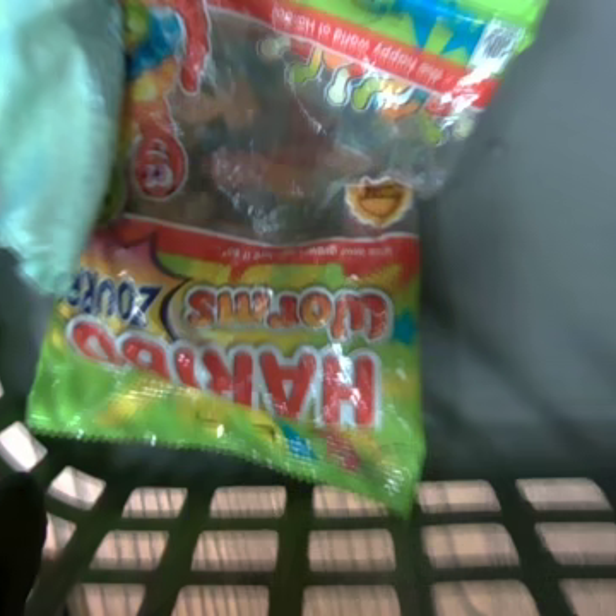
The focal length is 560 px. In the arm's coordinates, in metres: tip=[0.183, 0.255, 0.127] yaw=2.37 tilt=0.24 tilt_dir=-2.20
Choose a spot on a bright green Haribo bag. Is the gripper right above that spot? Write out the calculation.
Bright green Haribo bag: at (230, 348)
Where the gripper would land: (335, 357)
Error right in the picture ≈ -0.035 m
Error up in the picture ≈ 0.001 m
Picture right, in the arm's axes = (cos(yaw), sin(yaw)) = (cos(2.37), sin(2.37)) = (-0.717, 0.697)
Picture up, in the arm's axes = (-sin(yaw), cos(yaw)) = (-0.697, -0.717)
Move = error right × picture right + error up × picture up = -0.035 × (-0.717, 0.697) + 0.001 × (-0.697, -0.717) = (0.024, -0.025) m
New position = tip + move = (0.183, 0.255) + (0.024, -0.025) = (0.207, 0.230) m
Distance to move = √(0.024² + (-0.025)²) = 0.035 m
Lined up (within 0.02 m)? 0.035 ≥ 0.02, so no
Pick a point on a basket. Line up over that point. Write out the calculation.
Basket: at (180, 539)
Where the gripper would land: (335, 357)
Error right in the picture ≈ -0.050 m
Error up in the picture ≈ -0.059 m
Picture right, in the arm's axes = (cos(yaw), sin(yaw)) = (cos(2.37), sin(2.37)) = (-0.717, 0.697)
Picture up, in the arm's axes = (-sin(yaw), cos(yaw)) = (-0.697, -0.717)
Move = error right × picture right + error up × picture up = -0.050 × (-0.717, 0.697) + (-0.059) × (-0.697, -0.717) = (0.077, 0.007) m
New position = tip + move = (0.183, 0.255) + (0.077, 0.007) = (0.260, 0.262) m
Distance to move = √(0.077² + 0.007²) = 0.077 m
Lined up already (within 0.02 m)? 0.077 ≥ 0.02, so no
